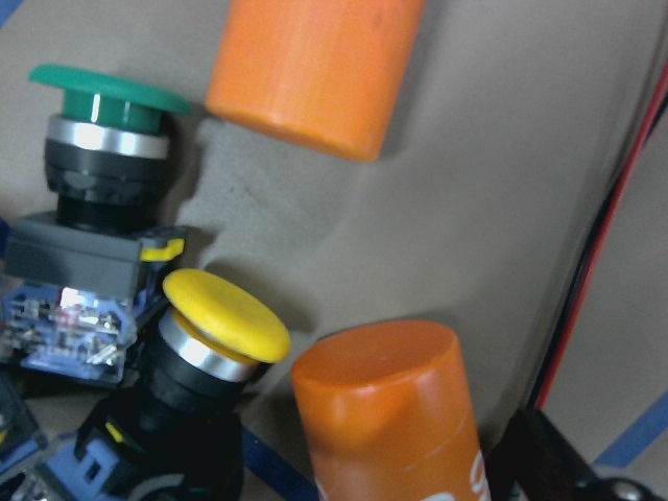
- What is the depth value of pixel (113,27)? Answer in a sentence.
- The camera sees pixel (113,27) at a depth of 144 mm.
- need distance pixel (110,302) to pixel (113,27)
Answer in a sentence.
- The estimated distance from pixel (113,27) to pixel (110,302) is 83 mm.
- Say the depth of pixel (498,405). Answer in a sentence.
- The z-distance from the camera to pixel (498,405) is 161 mm.
